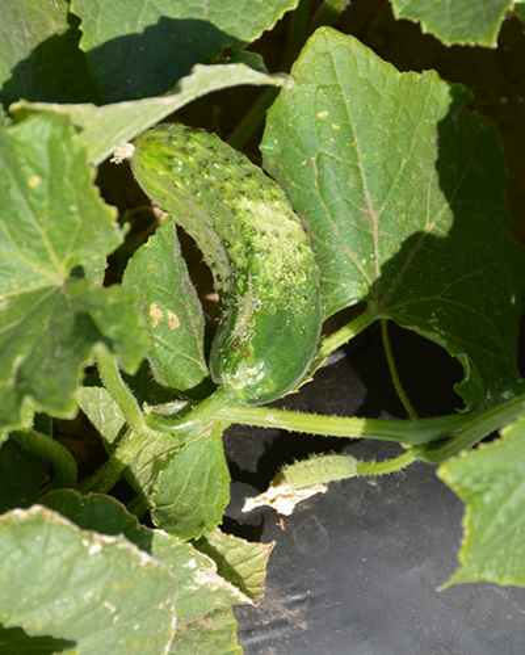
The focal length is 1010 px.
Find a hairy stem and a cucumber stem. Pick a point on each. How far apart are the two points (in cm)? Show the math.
Hairy stem: pixel (395, 370), depth ~ 48.5 cm
Cucumber stem: pixel (347, 423), depth ~ 43.5 cm
Offset across the image ~ 3.4 cm
Depth offset = 48.5 - 43.5 = 5.0 cm
Distance = sqrt(offset across the image**2 + depth offset**2) = sqrt(3.4**2 + 5.0**2) = 6.0 cm
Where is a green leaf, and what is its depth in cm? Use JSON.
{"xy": [143, 110], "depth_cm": 34.3}
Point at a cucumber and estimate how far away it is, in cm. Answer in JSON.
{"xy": [239, 257], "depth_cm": 40.4}
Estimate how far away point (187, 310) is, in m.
0.440
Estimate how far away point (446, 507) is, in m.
0.479
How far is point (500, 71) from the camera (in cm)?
57.3
